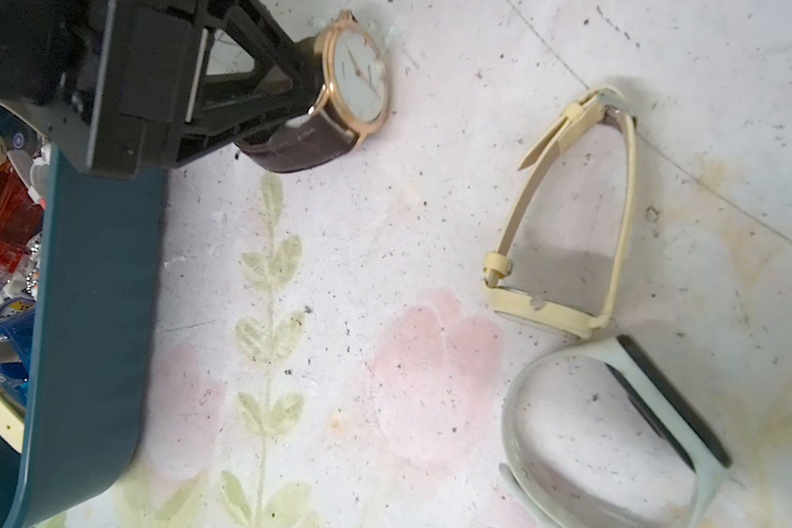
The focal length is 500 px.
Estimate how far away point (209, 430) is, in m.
0.248
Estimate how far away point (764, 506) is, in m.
0.154
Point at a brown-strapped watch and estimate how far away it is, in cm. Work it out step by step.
Position in the image: (346, 114)
Opposite edges: (281, 172), (373, 40)
Size in the image = √((373 − 281)² + (172 − 40)²) = 161 px
Real size ≈ 6.4 cm
Distance from the camera = focal length × real size / size in the image = 500 × 6.4 / 161 = 19.9 cm
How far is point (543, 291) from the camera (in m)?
0.183
